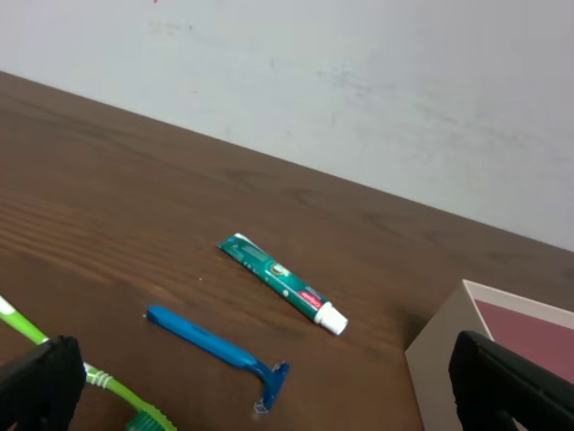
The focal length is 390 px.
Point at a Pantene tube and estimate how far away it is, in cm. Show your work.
Pixel: (237, 246)
Edge pixels: (228, 238), (343, 328)
Apparent size = √((343 - 228)² + (328 - 238)²) = 146 px
Physical size ≈ 14.0 cm
Distance = focal length · physical size / apparent size = 390 · 14.0 / 146 = 37.4 cm
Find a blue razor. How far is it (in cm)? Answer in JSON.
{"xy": [208, 341], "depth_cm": 28.5}
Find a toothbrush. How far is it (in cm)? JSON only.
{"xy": [4, 311], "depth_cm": 26.5}
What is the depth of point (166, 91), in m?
0.584
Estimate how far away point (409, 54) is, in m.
0.526
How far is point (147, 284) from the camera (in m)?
0.330
